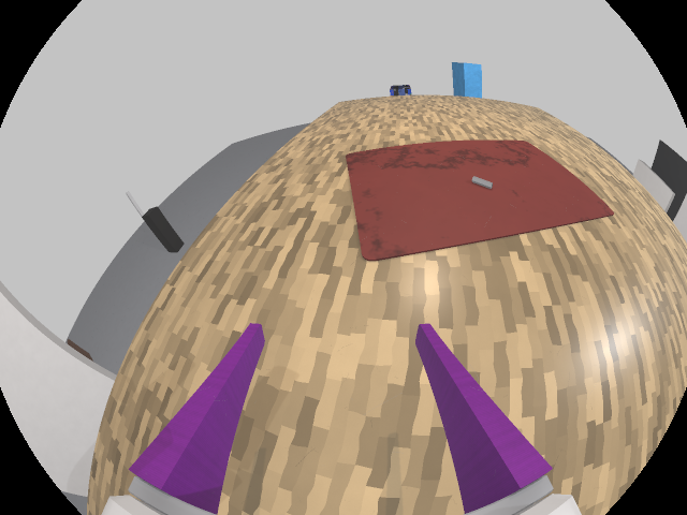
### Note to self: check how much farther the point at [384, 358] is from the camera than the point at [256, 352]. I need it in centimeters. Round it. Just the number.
6

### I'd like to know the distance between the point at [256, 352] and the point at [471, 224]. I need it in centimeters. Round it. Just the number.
24

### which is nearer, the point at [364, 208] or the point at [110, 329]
point at [364, 208]

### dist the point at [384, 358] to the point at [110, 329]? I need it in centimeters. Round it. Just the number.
279

